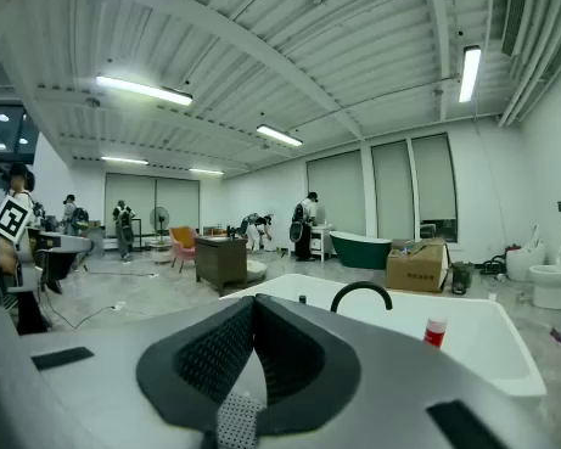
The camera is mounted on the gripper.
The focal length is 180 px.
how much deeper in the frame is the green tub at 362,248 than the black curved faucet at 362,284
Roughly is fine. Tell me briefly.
Approximately 3.0 m.

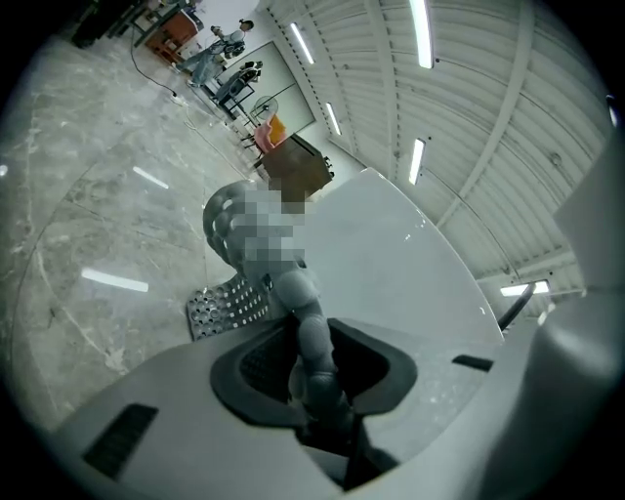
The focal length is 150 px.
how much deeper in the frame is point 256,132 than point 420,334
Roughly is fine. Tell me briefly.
Approximately 2.1 m.

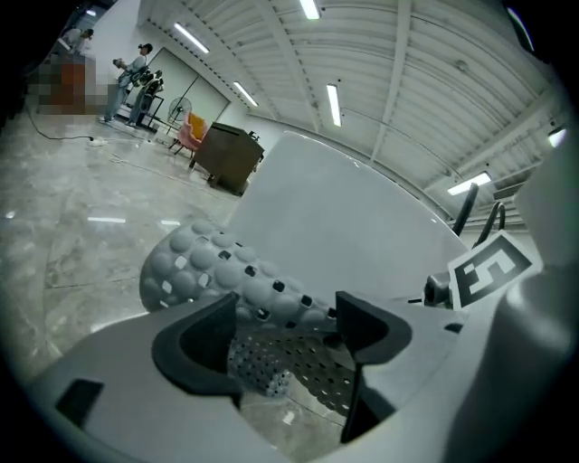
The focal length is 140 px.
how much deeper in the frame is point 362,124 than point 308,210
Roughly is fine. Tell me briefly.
Approximately 2.3 m.

